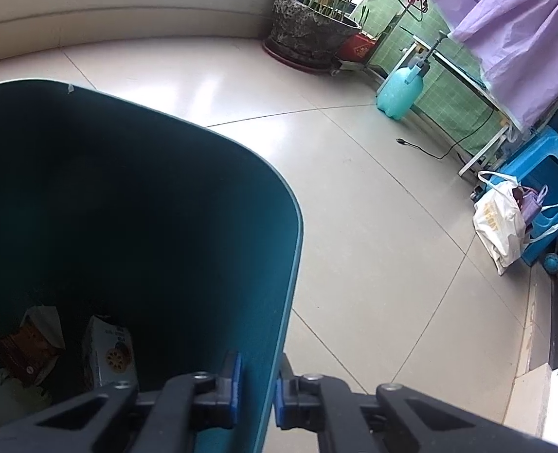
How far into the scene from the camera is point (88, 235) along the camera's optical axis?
0.226m

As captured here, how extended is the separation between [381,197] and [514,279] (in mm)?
520

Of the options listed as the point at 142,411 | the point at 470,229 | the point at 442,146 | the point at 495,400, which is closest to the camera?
the point at 142,411

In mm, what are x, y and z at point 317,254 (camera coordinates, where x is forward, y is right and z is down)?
(569, 62, 45)

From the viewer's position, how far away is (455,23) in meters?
0.951

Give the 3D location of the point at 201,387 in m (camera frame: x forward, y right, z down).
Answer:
(0.090, -0.021, 0.044)

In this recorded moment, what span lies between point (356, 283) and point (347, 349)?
0.413ft

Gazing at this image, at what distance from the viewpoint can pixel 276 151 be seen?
71.4 cm

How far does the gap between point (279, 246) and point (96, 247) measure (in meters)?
0.151

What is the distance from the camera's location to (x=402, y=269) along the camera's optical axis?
2.124 ft

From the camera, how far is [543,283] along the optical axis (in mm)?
940

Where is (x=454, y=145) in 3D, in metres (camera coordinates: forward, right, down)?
(1.343, 0.720, -0.353)

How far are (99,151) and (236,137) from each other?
524mm

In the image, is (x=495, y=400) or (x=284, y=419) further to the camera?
(x=495, y=400)

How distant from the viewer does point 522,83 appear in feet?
2.846

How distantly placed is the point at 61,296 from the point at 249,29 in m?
1.160

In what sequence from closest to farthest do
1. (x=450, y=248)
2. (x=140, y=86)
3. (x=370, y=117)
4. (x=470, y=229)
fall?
(x=140, y=86), (x=450, y=248), (x=470, y=229), (x=370, y=117)

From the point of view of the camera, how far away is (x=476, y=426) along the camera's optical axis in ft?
0.192

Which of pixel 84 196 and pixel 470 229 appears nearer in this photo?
pixel 84 196

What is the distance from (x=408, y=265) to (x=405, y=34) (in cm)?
107.5

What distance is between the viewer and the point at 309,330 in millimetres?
465

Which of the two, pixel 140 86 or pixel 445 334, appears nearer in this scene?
pixel 445 334

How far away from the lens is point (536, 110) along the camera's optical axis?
34.13 inches
